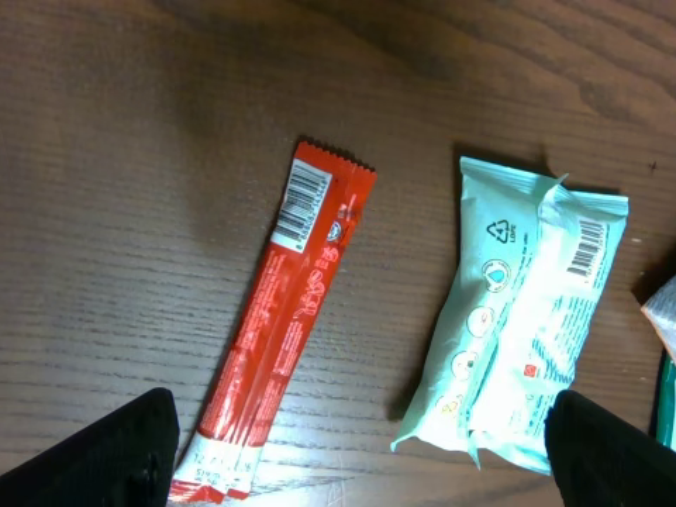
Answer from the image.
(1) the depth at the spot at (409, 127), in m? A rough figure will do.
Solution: 0.19 meters.
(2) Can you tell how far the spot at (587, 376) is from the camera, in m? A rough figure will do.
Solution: 0.22 meters.
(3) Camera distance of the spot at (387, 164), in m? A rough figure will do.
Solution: 0.19 meters.
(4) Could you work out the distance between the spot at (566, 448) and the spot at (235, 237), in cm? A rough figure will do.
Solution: 14 centimeters.
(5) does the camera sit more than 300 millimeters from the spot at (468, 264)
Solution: No.
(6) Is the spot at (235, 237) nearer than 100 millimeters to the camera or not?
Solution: No.
